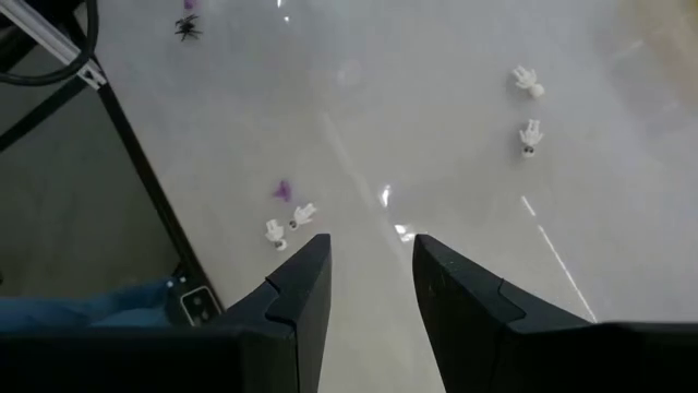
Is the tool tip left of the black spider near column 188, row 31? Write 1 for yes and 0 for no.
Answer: 0
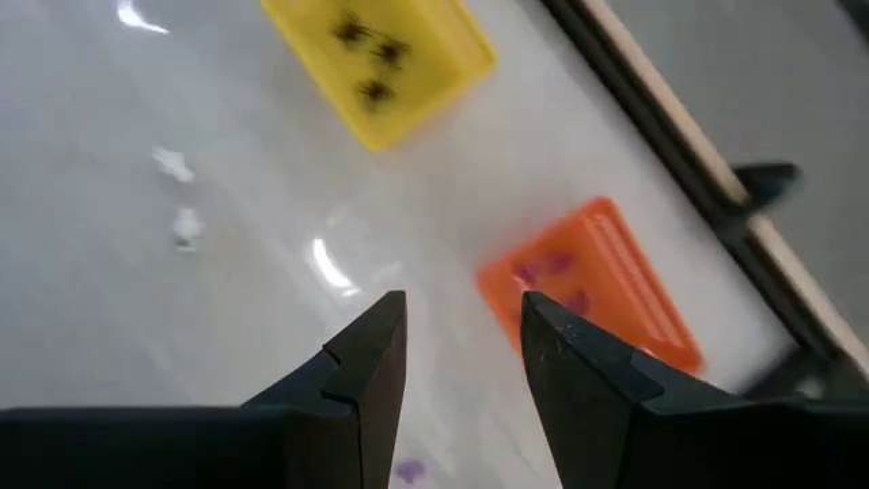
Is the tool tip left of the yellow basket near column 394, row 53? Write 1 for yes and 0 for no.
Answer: 0
